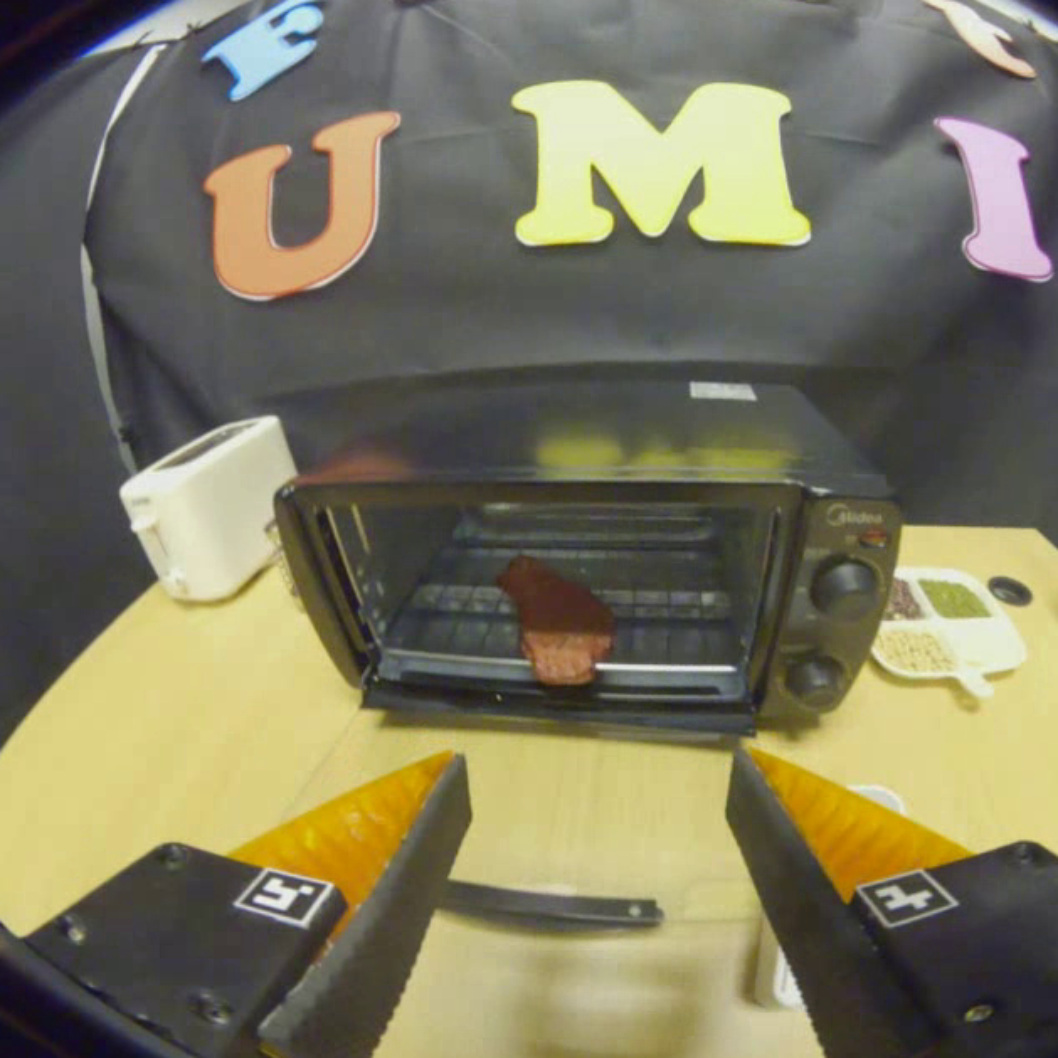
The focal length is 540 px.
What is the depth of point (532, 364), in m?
0.596
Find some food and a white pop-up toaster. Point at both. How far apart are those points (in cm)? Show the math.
Food: at (564, 619), depth ≈ 34.5 cm
White pop-up toaster: at (197, 502), depth ≈ 41.9 cm
Offset across the image ≈ 39.0 cm
Depth offset = 41.9 - 34.5 = 7.4 cm
Total distance = √(offset across the image² + depth offset²) = √(39.0² + 7.4²) = 39.7 cm
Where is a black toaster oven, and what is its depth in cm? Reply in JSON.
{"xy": [683, 488], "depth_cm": 24.7}
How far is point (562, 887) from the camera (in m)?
0.236
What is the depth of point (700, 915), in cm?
21.3
